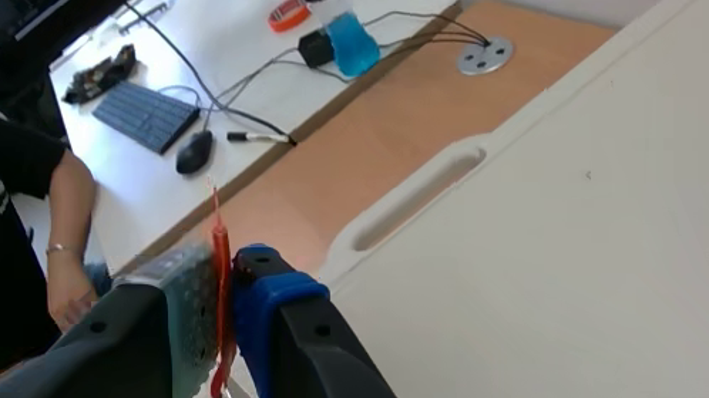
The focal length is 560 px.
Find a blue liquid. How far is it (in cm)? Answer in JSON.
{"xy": [356, 53], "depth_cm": 86.7}
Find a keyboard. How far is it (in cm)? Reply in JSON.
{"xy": [154, 120], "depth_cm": 112.4}
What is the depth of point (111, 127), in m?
1.234
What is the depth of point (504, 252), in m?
0.302
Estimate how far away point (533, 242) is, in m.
0.297
